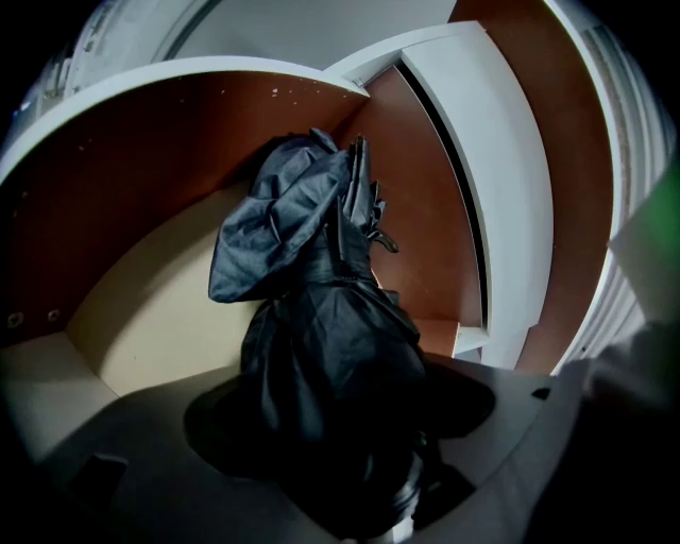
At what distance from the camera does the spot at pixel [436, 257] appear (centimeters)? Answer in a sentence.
The spot at pixel [436, 257] appears at a camera distance of 16.1 centimeters.
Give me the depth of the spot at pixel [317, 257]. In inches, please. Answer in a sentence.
The range from the camera to the spot at pixel [317, 257] is 4.0 inches.
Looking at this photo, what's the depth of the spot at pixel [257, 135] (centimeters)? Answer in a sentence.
The spot at pixel [257, 135] is at a depth of 7.4 centimeters.
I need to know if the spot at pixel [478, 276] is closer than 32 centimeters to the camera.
yep
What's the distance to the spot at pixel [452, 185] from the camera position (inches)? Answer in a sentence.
From the viewpoint of this photo, the spot at pixel [452, 185] is 4.1 inches away.
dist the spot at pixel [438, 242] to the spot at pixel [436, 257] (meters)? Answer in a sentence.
Going straight from the spot at pixel [438, 242] to the spot at pixel [436, 257] covers 0.019 meters.
